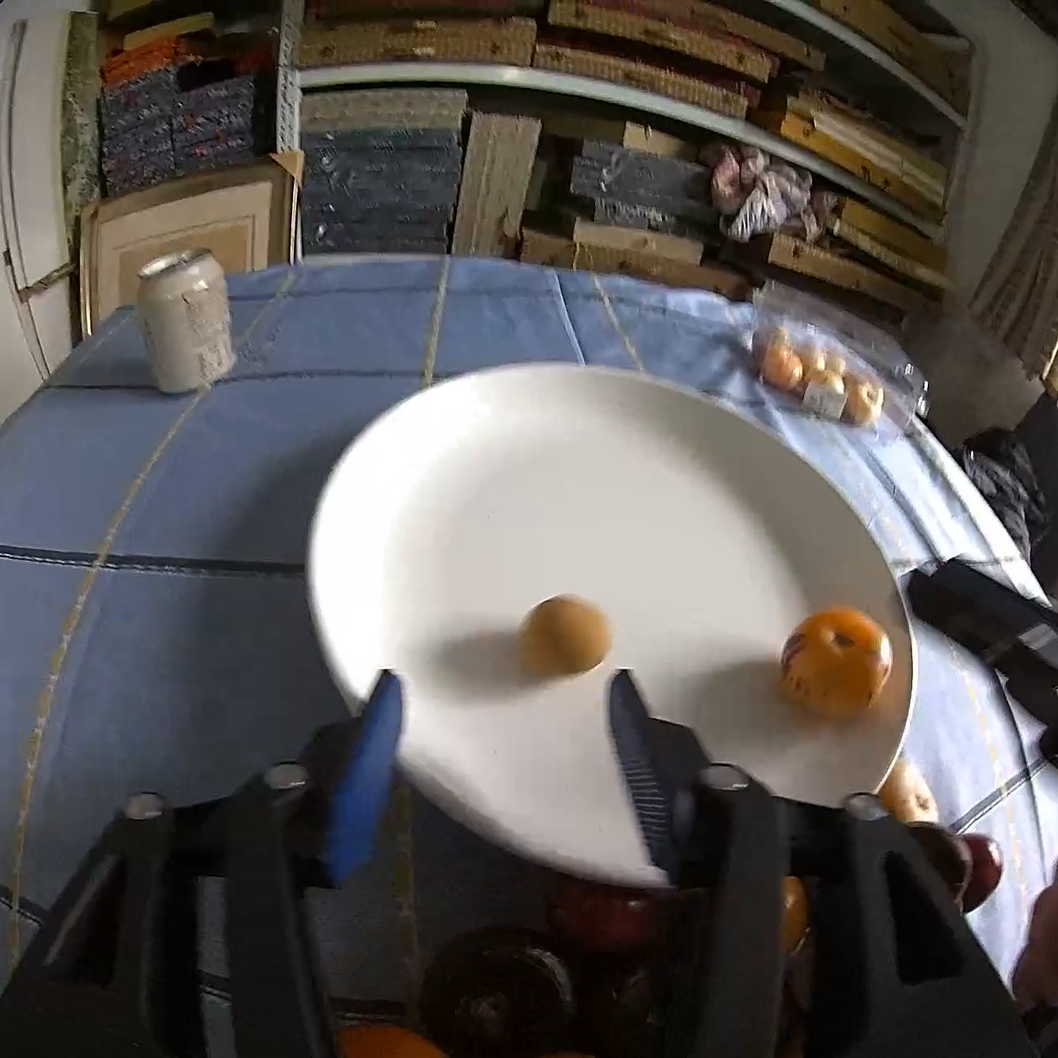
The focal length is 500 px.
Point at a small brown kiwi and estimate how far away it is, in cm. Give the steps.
Position in the image: (566, 645)
Edges: (521, 639), (611, 631)
Size in the image = sqrt((611 - 521)^2 + (639 - 631)^2) = 90 px
Physical size ≈ 3.0 cm
Depth = focal length * physical size / size in the image = 500 * 3.0 / 90 = 16.7 cm
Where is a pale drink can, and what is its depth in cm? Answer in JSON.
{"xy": [185, 321], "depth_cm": 24.2}
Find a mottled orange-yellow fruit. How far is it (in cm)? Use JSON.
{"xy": [837, 660], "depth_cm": 14.8}
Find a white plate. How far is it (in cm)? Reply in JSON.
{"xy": [587, 489], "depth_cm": 24.3}
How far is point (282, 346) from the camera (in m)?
0.33
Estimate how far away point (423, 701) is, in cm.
15.2
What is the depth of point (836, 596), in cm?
20.5
